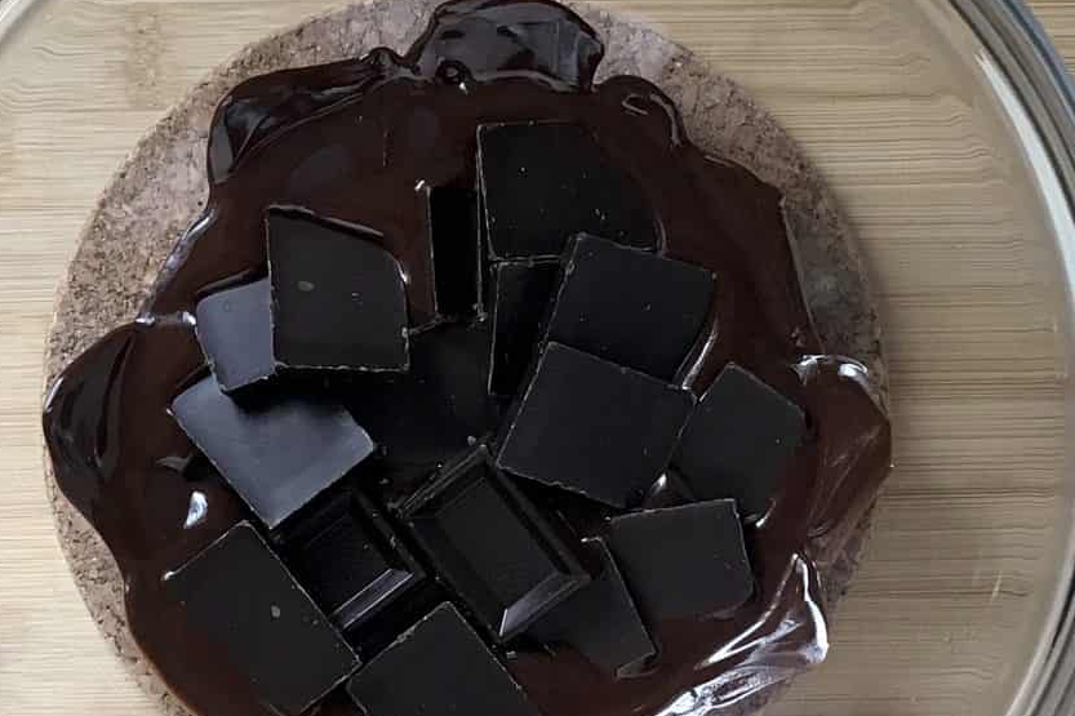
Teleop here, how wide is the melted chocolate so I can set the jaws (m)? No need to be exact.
0.13 metres.
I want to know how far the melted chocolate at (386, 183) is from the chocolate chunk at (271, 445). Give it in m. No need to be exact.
0.05 metres.
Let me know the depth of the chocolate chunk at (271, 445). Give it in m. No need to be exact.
0.40 metres.
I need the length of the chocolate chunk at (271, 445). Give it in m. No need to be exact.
0.03 metres.
